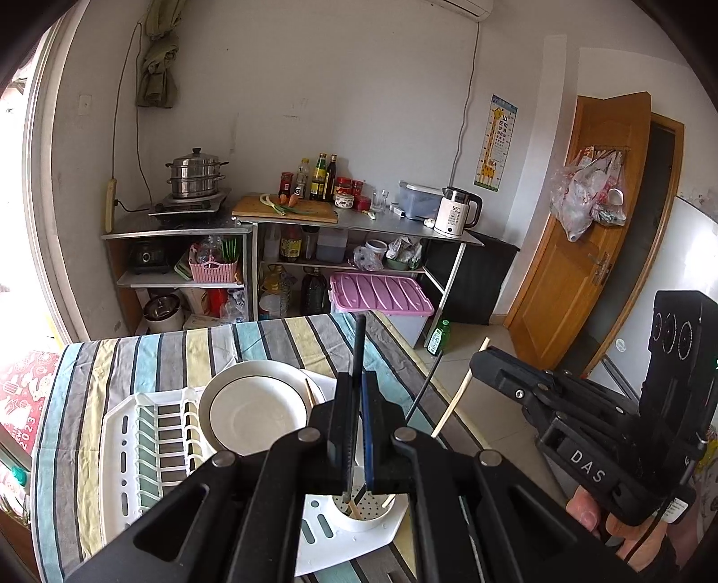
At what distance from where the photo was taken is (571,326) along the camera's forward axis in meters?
1.18

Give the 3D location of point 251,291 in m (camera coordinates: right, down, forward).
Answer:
(-0.469, -0.076, 1.202)

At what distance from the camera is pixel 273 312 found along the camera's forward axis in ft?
4.82

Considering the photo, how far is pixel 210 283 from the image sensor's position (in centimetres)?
110.0

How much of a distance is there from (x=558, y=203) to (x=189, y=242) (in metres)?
1.99

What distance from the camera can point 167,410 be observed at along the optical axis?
320mm

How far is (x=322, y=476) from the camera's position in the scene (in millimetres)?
66

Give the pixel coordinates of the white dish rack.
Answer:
(121, 449)

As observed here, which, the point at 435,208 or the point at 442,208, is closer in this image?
the point at 442,208

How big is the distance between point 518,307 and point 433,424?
1935mm

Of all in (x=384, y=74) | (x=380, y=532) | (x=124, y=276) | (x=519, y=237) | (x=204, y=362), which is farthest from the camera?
(x=519, y=237)

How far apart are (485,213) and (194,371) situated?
196.4 centimetres

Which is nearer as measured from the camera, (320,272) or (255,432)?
(255,432)

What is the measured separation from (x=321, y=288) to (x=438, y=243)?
0.76 meters

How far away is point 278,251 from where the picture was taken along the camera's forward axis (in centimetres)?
142.2

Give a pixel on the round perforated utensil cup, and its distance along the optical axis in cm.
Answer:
(373, 516), 23.1 cm

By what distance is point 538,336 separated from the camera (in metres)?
1.52

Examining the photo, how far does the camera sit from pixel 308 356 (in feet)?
1.60

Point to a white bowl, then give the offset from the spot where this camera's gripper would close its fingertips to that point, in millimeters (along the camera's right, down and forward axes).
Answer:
(258, 411), offset (-121, 95, 188)

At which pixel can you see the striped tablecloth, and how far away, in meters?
(135, 350), 0.388 meters

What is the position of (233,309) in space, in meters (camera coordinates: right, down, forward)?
(-0.625, 0.005, 1.333)
